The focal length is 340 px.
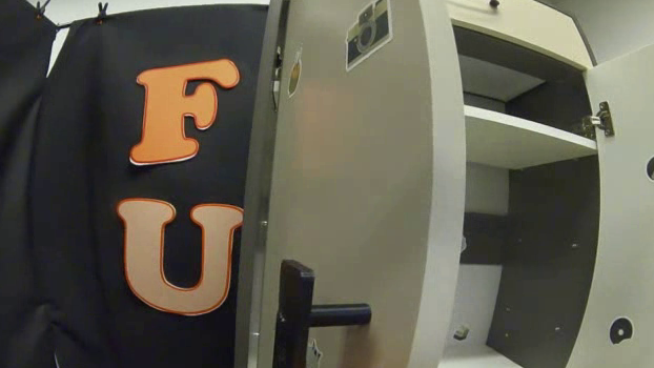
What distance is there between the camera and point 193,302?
0.70 meters

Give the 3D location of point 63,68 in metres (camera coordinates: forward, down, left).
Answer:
(0.696, -0.416, 0.726)

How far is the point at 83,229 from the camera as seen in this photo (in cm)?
68.9

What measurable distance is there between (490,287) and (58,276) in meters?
1.03

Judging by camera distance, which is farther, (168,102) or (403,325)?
(168,102)

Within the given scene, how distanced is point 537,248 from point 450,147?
556mm

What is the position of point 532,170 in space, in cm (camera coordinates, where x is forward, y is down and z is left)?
(55.3, -4.1, -39.0)

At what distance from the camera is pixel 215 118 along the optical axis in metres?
0.74

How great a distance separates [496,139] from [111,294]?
902 mm

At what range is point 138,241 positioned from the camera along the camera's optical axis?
2.275ft

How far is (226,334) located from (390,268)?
2.436ft

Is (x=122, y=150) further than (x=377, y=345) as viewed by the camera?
Yes

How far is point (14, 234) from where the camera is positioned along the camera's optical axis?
56.1cm

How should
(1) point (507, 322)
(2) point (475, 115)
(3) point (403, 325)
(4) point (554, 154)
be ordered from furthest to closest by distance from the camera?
1. (1) point (507, 322)
2. (4) point (554, 154)
3. (2) point (475, 115)
4. (3) point (403, 325)

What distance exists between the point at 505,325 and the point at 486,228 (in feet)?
0.74

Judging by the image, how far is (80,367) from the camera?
62.0 centimetres

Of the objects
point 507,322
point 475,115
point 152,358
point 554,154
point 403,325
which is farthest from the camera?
point 152,358

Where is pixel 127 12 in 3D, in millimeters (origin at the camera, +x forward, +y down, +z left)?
(751, -613, 555)

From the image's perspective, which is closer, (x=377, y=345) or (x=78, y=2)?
(x=377, y=345)

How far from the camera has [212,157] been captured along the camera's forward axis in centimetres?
73.2

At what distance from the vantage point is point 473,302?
1.978 feet

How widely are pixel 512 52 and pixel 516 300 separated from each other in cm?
48.9

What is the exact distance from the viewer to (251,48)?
769mm
